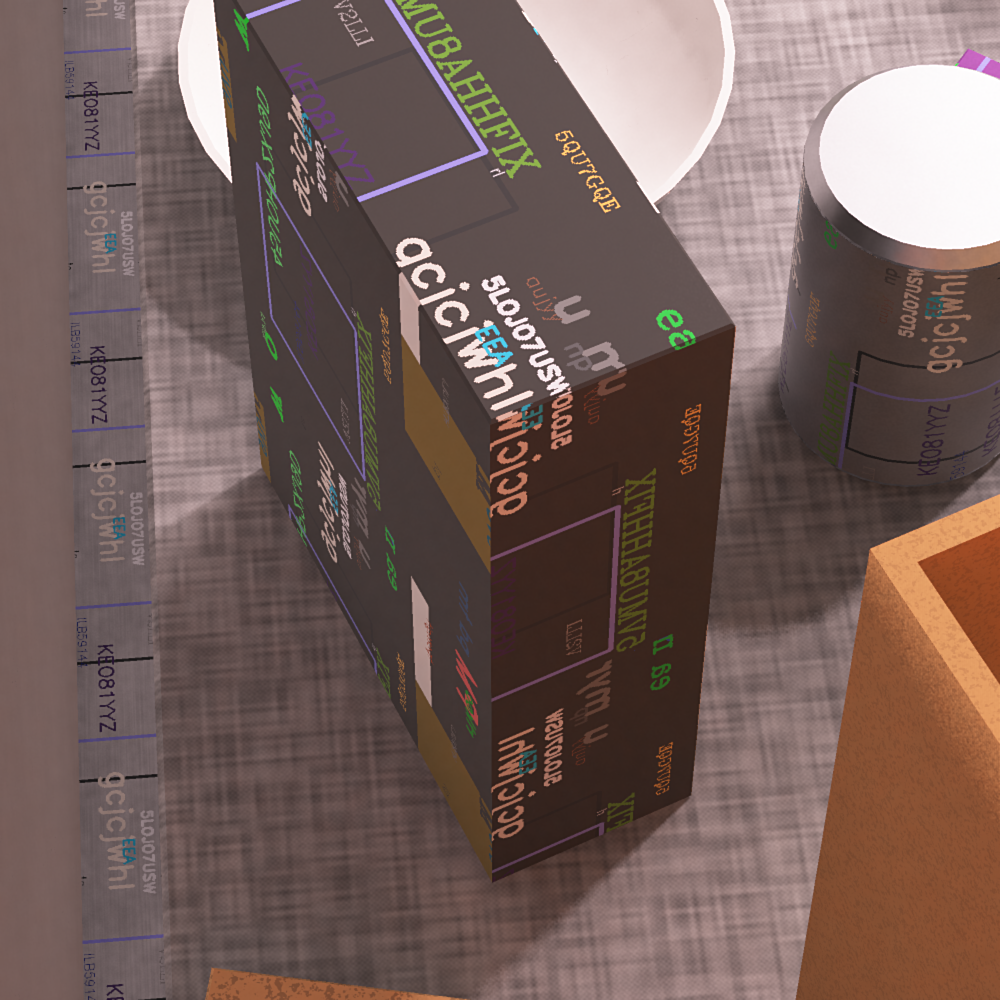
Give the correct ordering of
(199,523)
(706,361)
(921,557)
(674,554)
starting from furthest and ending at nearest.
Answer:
1. (199,523)
2. (674,554)
3. (706,361)
4. (921,557)

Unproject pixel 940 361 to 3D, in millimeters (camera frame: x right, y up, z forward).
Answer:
(123, 39, 921)

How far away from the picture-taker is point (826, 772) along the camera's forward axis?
922 millimetres

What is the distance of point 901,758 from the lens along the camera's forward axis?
2.396ft

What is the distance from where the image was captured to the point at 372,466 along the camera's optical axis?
84.6 cm

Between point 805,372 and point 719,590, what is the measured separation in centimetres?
6.8

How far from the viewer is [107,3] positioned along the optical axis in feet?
7.767

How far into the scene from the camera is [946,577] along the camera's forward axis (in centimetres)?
71.0

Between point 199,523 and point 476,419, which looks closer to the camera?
point 476,419

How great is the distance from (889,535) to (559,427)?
0.250m

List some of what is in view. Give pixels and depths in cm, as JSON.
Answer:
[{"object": "box", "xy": [482, 401], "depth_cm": 72.8}]

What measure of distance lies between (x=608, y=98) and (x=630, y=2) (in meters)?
0.033

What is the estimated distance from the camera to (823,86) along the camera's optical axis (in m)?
1.066

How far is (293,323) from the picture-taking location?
2.848ft

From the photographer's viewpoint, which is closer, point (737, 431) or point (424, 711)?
point (424, 711)

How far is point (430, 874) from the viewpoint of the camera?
2.964 feet

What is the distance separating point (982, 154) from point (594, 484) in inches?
7.88

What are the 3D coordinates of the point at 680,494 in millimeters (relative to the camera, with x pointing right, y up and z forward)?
(43, 1, 787)
